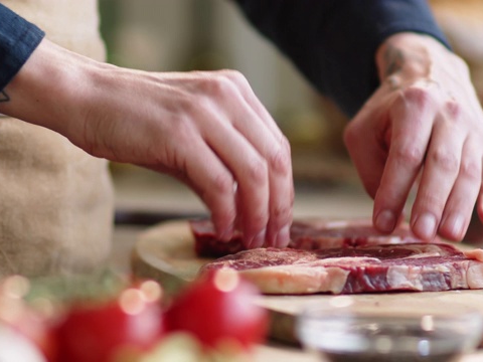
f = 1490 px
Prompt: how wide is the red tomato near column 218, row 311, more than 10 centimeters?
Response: nope

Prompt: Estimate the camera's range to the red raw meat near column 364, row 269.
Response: Depth: 94.8 centimeters.

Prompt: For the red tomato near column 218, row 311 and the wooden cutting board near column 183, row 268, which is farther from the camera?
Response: The wooden cutting board is further away.

